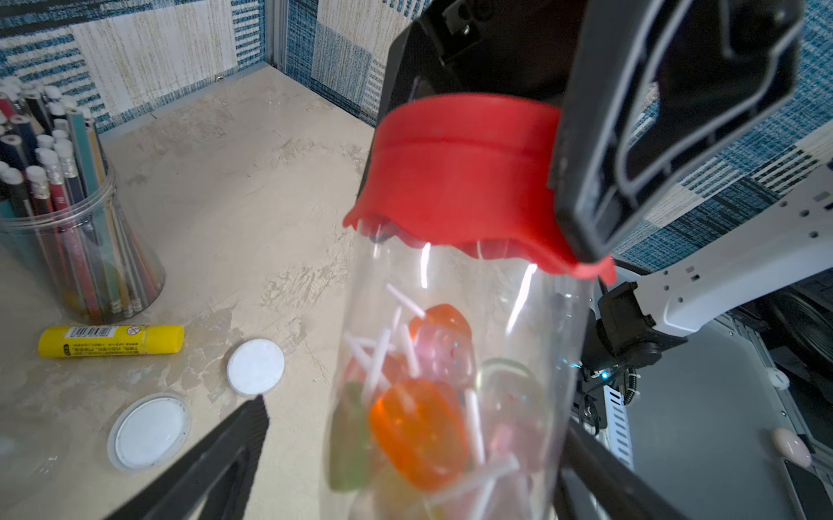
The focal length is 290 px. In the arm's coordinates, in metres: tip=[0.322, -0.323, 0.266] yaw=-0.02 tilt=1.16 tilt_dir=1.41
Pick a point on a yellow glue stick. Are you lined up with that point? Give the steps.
Yellow glue stick: at (110, 340)
Where the gripper would land, going straight down: (324, 471)
Error right in the picture ≈ -0.203 m
Error up in the picture ≈ 0.083 m
Picture right, in the arm's axes = (cos(yaw), sin(yaw)) = (cos(-0.02), sin(-0.02)) = (1.000, -0.020)
Picture up, in the arm's axes = (-sin(yaw), cos(yaw)) = (0.020, 1.000)
Move = error right × picture right + error up × picture up = -0.203 × (1.000, -0.020) + 0.083 × (0.020, 1.000) = (-0.201, 0.087) m
Goal = tip + move = (0.322, -0.323) + (-0.201, 0.087) = (0.121, -0.236) m
Length of the move = √((-0.201)² + 0.087²) = 0.219 m
Lined up (within 0.02 m)? 0.219 ≥ 0.02, so no
